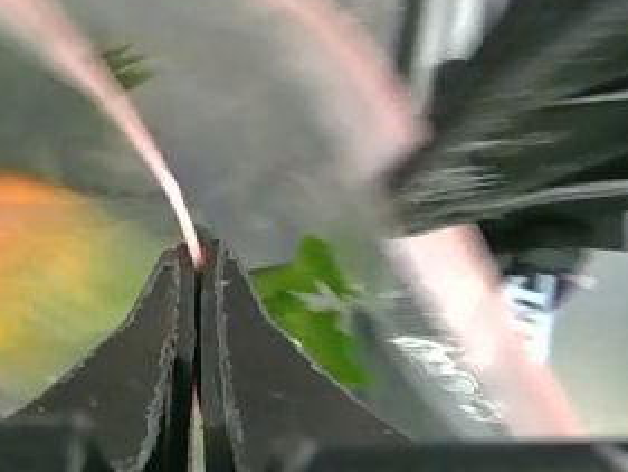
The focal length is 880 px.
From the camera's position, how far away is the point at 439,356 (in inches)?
8.38

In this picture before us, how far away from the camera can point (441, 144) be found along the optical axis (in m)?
0.17

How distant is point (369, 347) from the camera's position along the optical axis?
0.21m

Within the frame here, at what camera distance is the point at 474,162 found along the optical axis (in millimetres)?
174

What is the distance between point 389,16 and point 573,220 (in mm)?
204

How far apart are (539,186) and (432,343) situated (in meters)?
0.05

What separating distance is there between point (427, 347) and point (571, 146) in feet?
0.20

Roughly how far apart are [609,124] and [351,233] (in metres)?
0.06

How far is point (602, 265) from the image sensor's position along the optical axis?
0.64 meters

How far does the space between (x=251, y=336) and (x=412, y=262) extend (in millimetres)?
100

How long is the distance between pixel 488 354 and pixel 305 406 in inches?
5.37

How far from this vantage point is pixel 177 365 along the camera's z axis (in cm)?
9.5

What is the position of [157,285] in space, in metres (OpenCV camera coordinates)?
(-0.022, 0.007, 0.120)

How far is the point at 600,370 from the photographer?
24.67 inches

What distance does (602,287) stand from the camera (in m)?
0.64

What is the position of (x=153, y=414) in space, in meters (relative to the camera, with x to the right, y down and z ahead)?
(-0.015, 0.016, 0.080)

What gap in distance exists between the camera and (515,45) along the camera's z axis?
0.538 ft

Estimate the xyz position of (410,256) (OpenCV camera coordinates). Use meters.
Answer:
(0.020, 0.004, 0.197)
